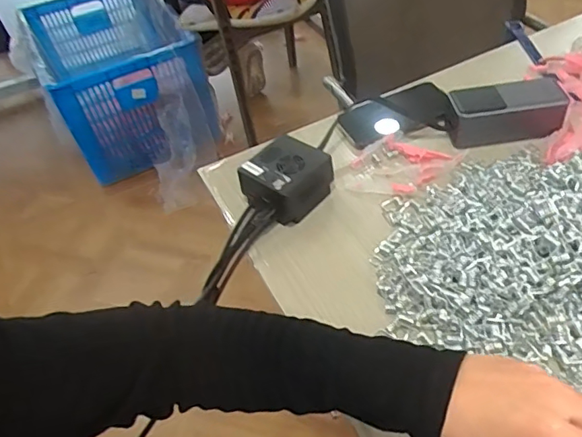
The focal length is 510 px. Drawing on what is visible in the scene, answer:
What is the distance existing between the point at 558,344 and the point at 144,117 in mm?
1451

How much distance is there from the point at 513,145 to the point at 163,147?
1328 mm

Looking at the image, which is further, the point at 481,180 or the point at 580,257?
the point at 481,180

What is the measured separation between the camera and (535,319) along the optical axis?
1.346 feet

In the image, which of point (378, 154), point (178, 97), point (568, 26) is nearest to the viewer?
point (378, 154)

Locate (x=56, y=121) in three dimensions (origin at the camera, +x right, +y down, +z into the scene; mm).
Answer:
(-720, -298, 1619)

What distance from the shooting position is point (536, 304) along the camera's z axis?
41.5 centimetres

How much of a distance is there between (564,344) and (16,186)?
5.690 ft

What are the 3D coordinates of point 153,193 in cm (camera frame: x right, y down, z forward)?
(-42.8, -7.7, 163.0)

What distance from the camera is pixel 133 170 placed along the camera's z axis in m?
1.76

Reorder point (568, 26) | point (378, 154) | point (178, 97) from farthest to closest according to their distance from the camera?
point (178, 97), point (568, 26), point (378, 154)

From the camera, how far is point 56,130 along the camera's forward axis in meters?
1.66

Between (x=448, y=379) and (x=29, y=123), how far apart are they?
1.77m

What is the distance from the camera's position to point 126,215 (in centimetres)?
163.2

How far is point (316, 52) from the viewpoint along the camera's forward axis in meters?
2.04

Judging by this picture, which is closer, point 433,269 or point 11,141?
point 433,269

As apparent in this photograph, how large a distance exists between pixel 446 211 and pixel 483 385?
23.6 centimetres

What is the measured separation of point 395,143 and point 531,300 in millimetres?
249

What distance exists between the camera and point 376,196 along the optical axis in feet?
1.80

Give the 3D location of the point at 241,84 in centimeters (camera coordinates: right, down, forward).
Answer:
(-17.0, -46.3, 177.7)

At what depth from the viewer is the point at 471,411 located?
29.5 cm

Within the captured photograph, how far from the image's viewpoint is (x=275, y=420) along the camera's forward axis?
3.615 ft

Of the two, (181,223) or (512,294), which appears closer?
(512,294)
